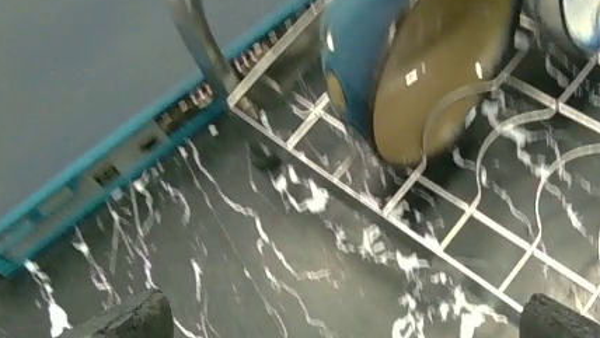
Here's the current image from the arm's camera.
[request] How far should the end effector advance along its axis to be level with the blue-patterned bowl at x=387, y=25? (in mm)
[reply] 156 mm.
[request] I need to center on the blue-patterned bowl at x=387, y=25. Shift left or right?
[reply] Right.
